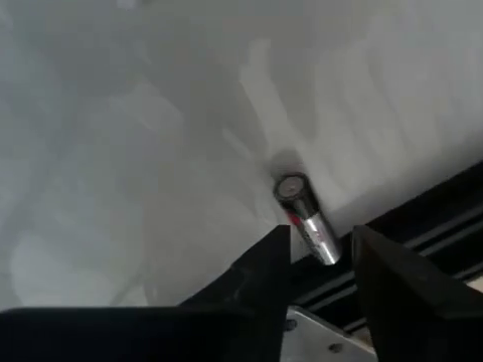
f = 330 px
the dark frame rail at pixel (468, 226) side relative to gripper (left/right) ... Right.
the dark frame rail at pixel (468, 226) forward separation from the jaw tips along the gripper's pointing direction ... 49 mm.
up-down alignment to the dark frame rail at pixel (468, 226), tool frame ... 22 mm down.
